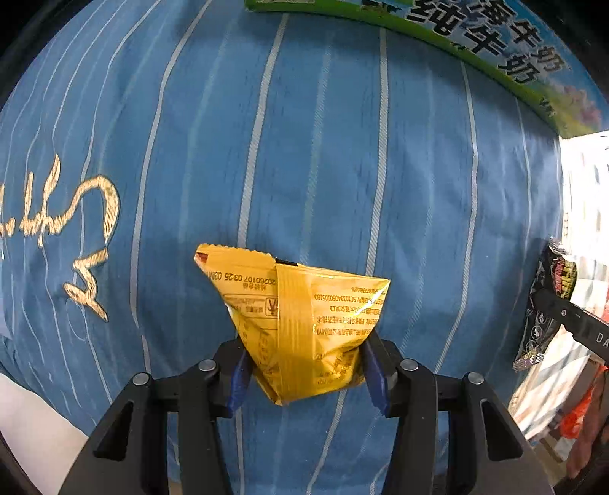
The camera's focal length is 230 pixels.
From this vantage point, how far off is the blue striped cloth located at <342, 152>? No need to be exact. Depth: 13 cm.
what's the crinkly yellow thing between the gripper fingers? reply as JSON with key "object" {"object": "snack packet"}
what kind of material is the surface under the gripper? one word Fabric
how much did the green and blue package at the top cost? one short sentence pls The photo doesn't show its price, so I can't tell.
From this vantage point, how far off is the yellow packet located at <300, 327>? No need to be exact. That's 8 cm.
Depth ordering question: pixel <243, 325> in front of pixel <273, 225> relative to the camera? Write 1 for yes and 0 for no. 1
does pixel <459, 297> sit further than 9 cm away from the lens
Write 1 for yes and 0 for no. 1
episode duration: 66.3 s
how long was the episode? 66.3 s
